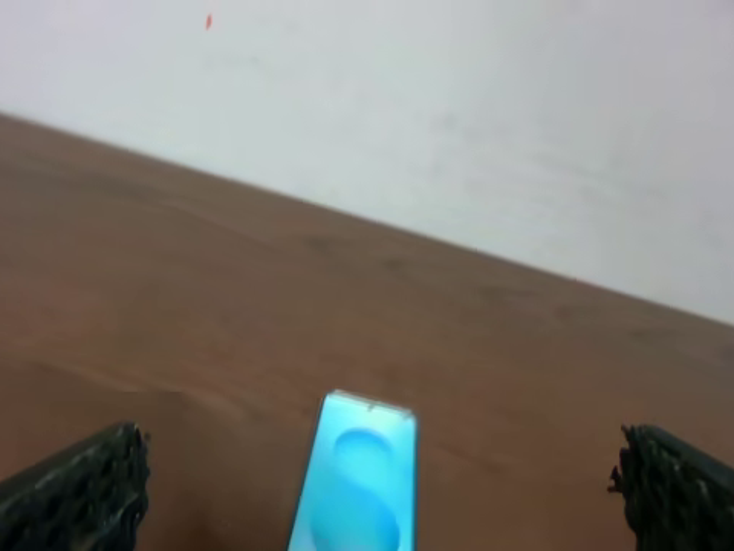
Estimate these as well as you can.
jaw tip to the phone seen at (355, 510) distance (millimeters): 214
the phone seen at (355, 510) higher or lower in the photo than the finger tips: lower
